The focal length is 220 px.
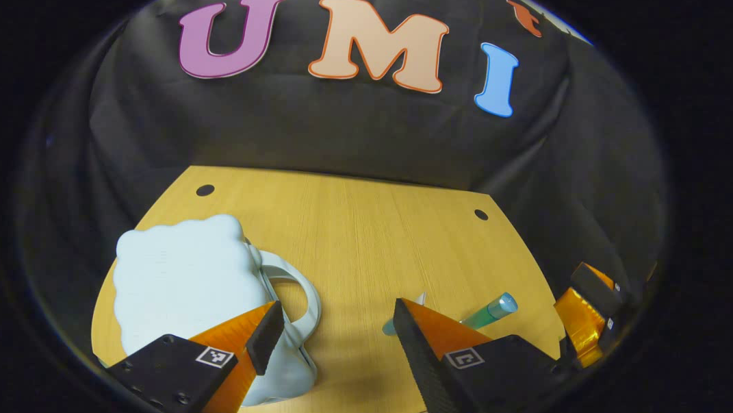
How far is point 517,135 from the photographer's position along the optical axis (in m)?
0.571

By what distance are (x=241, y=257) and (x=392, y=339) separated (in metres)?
0.271

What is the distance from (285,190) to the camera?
1.784 ft

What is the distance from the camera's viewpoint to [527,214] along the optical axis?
0.704 metres

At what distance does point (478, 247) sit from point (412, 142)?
1.195ft

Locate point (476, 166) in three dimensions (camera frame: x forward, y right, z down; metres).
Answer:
(0.659, 0.371, -0.151)

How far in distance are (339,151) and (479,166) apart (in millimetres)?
460

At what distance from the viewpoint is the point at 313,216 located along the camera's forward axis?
19.17 inches

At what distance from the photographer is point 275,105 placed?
451 millimetres

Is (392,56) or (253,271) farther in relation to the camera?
(392,56)

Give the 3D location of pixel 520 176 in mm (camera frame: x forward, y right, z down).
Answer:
(673, 586, -132)

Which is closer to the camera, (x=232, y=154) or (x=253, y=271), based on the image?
(x=253, y=271)

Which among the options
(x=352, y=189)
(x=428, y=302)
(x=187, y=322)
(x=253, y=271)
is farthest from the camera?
(x=352, y=189)

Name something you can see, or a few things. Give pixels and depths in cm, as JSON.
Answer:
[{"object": "wooden table", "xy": [375, 236], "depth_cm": 47.8}, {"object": "pale blue suitcase", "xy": [190, 292], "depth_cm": 15.8}]

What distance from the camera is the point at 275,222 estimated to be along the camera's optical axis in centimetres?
44.8

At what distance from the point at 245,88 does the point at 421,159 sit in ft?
1.728

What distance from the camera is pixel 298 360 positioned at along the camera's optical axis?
0.518 feet

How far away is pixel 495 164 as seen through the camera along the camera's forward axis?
654 millimetres
